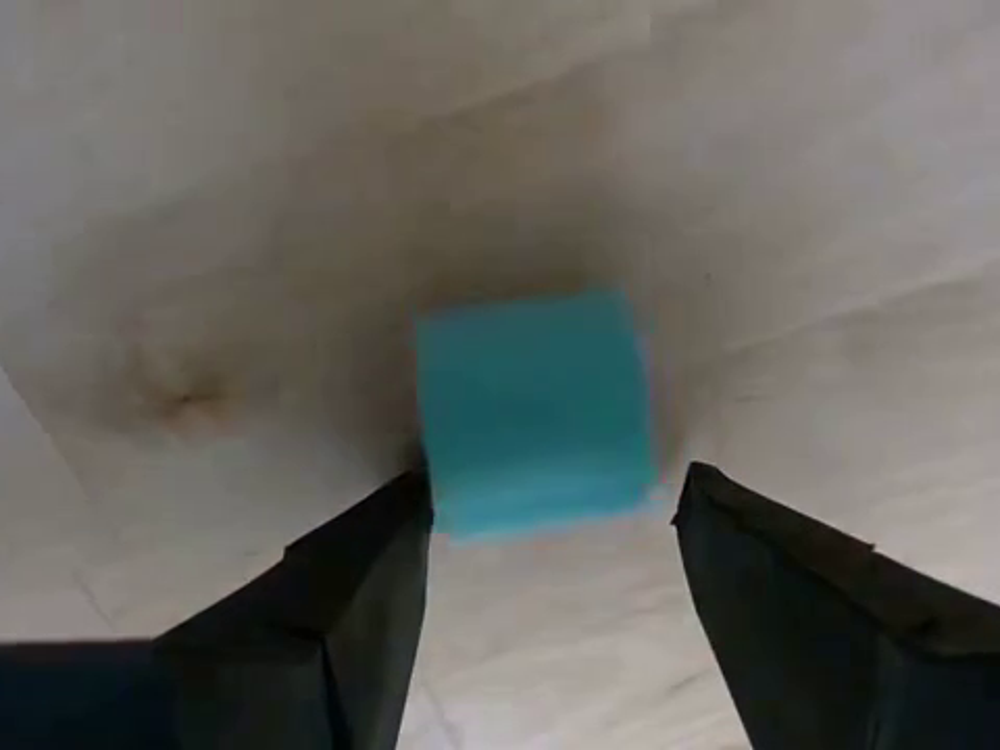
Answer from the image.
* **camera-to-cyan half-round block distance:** 0.090 meters
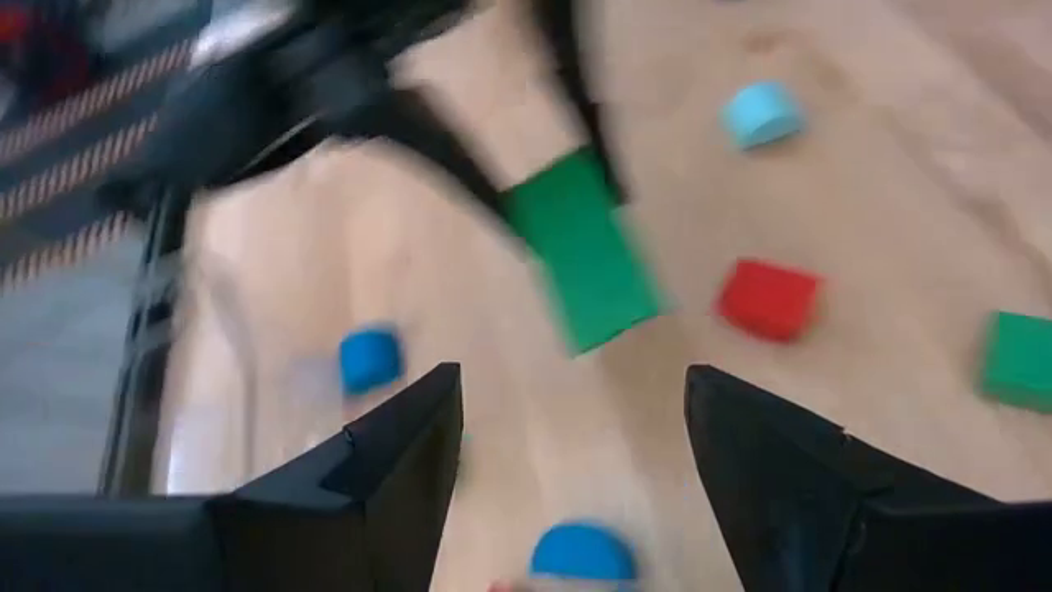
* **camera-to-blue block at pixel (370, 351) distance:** 0.304 meters
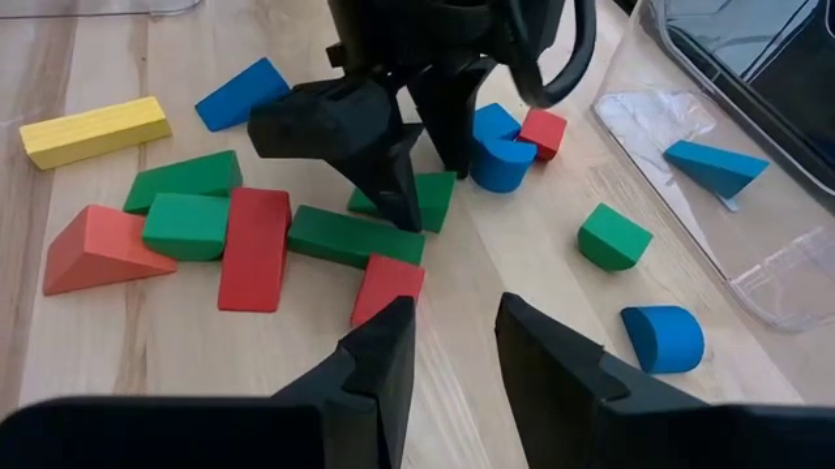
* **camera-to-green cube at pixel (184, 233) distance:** 0.212 meters
